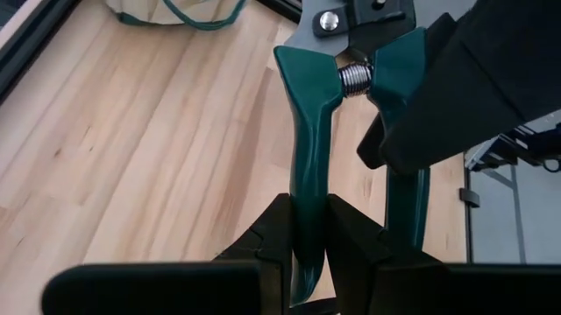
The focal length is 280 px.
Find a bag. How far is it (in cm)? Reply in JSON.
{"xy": [207, 14], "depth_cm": 37.3}
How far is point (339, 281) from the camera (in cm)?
8.1
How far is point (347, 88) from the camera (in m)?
0.092
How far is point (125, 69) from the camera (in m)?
0.354
